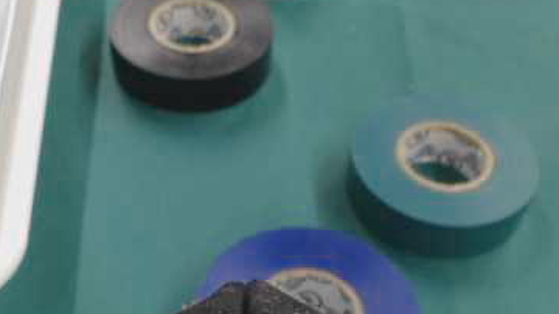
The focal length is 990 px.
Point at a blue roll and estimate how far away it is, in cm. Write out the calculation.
Position in the image: (371, 303)
Opposite edges: (226, 251), (418, 308)
Apparent size = sqrt((418 - 226)**2 + (308 - 251)**2) = 200 px
Physical size ~ 6.7 cm
Depth = focal length * physical size / apparent size = 990 * 6.7 / 200 = 33.2 cm
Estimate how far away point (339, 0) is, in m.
0.459
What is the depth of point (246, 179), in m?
0.379
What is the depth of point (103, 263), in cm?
34.9
